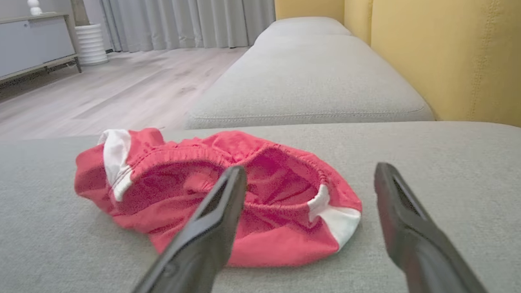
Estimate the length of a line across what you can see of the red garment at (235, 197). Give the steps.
Actual span ≈ 24.1 cm
Edge pixels: (77, 168), (358, 221)
Span in pixels = √((358 - 77)² + (221 - 168)²) = 286 px
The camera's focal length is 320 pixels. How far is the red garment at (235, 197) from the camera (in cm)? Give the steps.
Distance = focal length × actual span / span in pixels = 320 × 24.1 / 286 = 27.0 cm
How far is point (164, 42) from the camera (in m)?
3.649
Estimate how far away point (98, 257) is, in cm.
24.8
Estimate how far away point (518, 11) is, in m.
0.526
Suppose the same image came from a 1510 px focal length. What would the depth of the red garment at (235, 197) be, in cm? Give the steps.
Distance = focal length × actual span / span in pixels = 1510 × 24.1 / 286 = 127.2 cm
